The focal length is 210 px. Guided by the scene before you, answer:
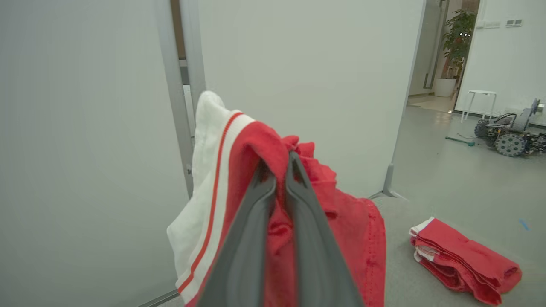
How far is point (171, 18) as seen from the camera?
17.62 inches

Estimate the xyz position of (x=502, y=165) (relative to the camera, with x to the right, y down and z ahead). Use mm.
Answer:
(2045, 168, 1752)

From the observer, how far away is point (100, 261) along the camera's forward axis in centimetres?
51.8

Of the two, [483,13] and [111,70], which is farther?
[483,13]

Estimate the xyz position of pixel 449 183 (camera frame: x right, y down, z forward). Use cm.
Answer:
(132.8, 27.9, 152.2)

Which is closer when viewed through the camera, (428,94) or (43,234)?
(43,234)

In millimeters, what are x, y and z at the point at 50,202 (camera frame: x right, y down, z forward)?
(-484, 122, 428)

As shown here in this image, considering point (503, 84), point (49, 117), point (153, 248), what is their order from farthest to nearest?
point (503, 84), point (153, 248), point (49, 117)

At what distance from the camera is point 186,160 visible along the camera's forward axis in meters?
0.559

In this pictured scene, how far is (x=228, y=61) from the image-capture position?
0.532 meters

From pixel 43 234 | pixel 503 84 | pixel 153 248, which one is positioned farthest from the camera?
pixel 503 84

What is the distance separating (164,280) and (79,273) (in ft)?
0.739

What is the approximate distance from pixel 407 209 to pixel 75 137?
0.854m

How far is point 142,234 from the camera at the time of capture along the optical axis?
55.6 cm

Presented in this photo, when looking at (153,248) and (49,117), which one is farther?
(153,248)

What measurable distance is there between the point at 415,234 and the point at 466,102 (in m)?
3.652

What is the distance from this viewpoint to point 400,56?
0.898m

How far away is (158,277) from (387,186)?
44.69 inches

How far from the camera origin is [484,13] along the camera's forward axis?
250.3 cm

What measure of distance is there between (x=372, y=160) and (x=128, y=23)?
3.461ft

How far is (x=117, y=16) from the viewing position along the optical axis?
40.0cm

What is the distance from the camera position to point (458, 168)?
5.682 feet

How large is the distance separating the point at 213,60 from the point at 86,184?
16.15 inches
